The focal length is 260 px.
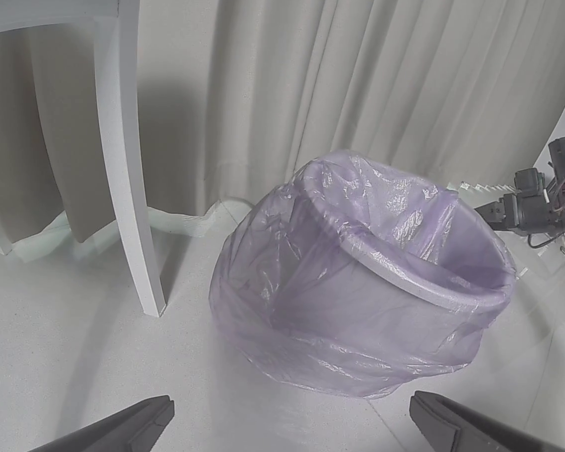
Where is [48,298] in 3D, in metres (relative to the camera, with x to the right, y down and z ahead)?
(-0.385, 0.102, 0.322)

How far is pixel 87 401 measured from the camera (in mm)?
224

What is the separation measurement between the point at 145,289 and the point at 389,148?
2.473ft

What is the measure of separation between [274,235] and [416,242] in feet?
0.68

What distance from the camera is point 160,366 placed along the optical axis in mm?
289

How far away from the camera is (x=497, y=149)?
3.917ft

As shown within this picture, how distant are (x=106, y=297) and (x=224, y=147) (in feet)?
1.17

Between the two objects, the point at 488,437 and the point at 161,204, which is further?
the point at 161,204

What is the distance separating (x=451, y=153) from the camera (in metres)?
0.95

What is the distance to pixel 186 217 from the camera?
54.1cm

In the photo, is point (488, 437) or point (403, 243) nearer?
point (488, 437)

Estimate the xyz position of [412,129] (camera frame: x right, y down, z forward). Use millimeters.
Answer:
(386, -300, 723)

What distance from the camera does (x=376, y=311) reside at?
0.560 feet

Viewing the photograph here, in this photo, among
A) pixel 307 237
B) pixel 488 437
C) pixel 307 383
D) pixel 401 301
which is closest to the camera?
pixel 488 437

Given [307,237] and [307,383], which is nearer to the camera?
[307,237]

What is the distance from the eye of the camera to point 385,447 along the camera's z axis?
0.25 meters

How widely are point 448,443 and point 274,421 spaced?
0.913 feet

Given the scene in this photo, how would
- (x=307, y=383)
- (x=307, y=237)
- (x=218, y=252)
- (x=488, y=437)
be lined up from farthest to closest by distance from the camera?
1. (x=218, y=252)
2. (x=307, y=383)
3. (x=307, y=237)
4. (x=488, y=437)

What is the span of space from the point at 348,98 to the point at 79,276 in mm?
669

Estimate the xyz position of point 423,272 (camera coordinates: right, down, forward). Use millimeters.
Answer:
(97, 30, 162)

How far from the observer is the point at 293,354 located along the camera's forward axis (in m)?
0.22

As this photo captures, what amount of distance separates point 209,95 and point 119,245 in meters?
0.32

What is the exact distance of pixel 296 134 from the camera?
528 mm
